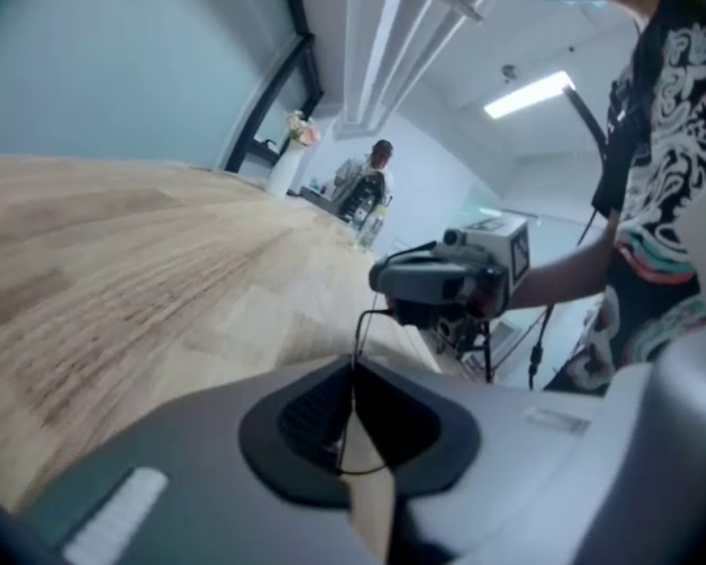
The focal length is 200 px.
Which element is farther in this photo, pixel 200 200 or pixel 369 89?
pixel 369 89

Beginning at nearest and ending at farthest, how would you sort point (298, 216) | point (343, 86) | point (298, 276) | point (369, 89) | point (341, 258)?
point (298, 276)
point (341, 258)
point (298, 216)
point (343, 86)
point (369, 89)

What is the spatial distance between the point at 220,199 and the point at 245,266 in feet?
0.861

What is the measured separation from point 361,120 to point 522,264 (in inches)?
135.36

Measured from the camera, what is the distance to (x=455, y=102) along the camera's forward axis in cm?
246.7

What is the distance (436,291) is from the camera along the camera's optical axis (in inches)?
6.55

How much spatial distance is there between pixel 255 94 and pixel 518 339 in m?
4.938

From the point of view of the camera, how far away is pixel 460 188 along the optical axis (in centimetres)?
332.6

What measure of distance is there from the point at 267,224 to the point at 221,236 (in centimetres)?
16.5

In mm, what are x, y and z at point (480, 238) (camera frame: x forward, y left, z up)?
(198, -145, 47)

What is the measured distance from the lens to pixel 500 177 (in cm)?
328.2

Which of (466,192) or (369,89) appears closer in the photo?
(369,89)

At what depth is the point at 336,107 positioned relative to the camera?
1.776 meters

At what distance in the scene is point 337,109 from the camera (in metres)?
1.784

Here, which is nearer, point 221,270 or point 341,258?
point 221,270

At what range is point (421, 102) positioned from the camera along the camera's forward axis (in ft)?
8.590

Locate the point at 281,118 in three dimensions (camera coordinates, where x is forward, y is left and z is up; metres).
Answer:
(1.446, 0.681, 1.551)

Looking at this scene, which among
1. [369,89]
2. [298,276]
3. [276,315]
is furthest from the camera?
[369,89]

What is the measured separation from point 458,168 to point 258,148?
3.543 metres

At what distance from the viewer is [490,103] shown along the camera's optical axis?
1603 mm

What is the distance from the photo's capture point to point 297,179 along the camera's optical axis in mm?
2124

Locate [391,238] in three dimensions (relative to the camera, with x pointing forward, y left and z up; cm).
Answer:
(351.4, -71.0, 79.9)

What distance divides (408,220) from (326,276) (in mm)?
3454
